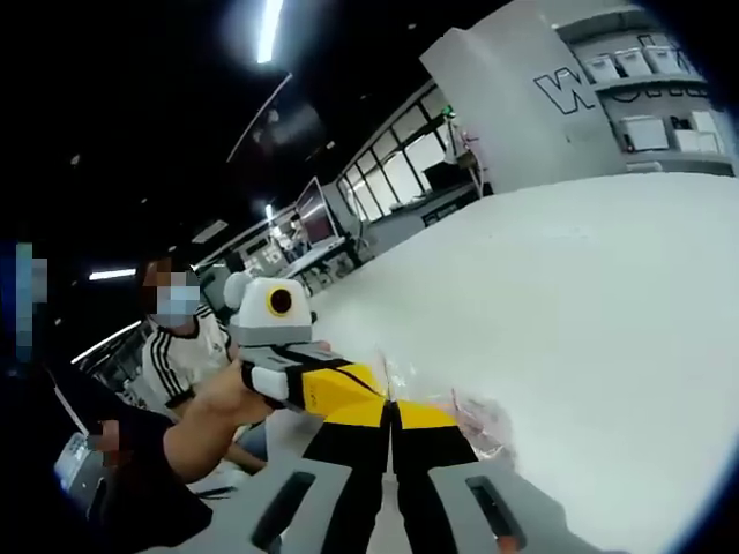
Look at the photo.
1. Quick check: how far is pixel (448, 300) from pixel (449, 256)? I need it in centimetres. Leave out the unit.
21.6
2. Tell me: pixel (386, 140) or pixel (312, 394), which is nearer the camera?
pixel (312, 394)
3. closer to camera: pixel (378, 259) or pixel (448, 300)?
pixel (448, 300)
